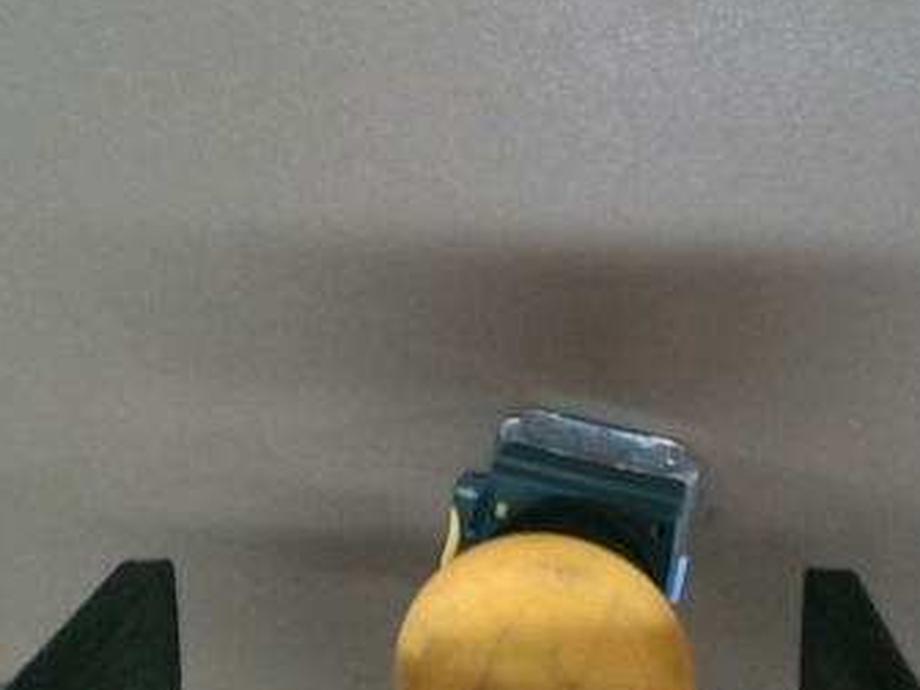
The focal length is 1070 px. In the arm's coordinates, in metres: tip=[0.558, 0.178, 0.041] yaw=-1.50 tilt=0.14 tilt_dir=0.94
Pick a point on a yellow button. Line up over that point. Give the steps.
Yellow button: at (545, 688)
Where the gripper would land: (499, 595)
Offset right in the picture ≈ 0.010 m
Offset up in the picture ≈ -0.001 m
Picture right, in the arm's axes = (cos(yaw), sin(yaw)) = (cos(-1.50), sin(-1.50)) = (0.071, -0.997)
Picture up, in the arm's axes = (-sin(yaw), cos(yaw)) = (0.997, 0.071)
Move = offset right × picture right + offset up × picture up = 0.010 × (0.071, -0.997) + (-0.001) × (0.997, 0.071) = (0.000, -0.010) m
New position = tip + move = (0.558, 0.178) + (0.000, -0.010) = (0.558, 0.168) m
Distance to move = √(0.000² + (-0.010)²) = 0.010 m
Lined up before the move (within 0.02 m)? 0.010 < 0.02, so yes
